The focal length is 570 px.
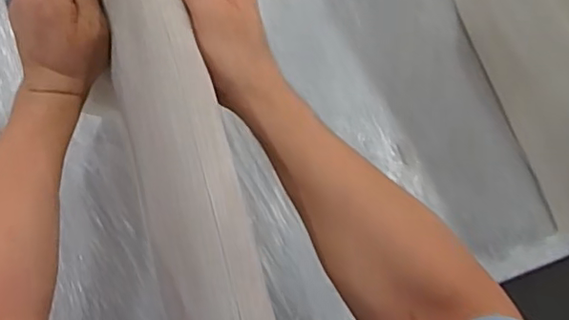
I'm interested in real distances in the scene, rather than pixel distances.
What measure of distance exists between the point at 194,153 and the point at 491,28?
1.885 feet

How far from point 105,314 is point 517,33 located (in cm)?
66.0

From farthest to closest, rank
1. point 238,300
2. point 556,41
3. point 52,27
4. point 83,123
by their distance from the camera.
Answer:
point 83,123 > point 556,41 > point 52,27 > point 238,300

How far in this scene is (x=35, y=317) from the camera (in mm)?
400

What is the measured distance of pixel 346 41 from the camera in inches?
35.72

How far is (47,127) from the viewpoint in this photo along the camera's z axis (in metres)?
0.449

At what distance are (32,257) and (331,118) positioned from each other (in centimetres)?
55.1

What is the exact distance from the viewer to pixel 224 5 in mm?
426

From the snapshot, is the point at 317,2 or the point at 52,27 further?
the point at 317,2

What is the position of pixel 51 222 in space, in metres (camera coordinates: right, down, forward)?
(-0.190, 0.051, 0.443)

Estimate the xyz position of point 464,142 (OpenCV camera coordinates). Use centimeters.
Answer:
(25.8, -2.4, 90.7)

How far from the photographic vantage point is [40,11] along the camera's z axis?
443 millimetres

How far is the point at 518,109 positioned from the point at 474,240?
0.199 m

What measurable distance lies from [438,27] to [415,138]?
176 millimetres

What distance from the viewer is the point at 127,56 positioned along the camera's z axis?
17.77 inches

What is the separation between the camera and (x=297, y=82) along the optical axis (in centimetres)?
87.6

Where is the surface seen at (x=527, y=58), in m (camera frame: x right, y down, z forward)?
(0.301, -0.127, 0.794)

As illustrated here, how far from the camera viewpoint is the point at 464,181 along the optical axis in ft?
2.973

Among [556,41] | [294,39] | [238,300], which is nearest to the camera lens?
[238,300]

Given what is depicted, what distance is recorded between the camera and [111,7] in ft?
1.507

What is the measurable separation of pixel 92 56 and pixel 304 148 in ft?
0.643

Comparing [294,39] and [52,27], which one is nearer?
[52,27]
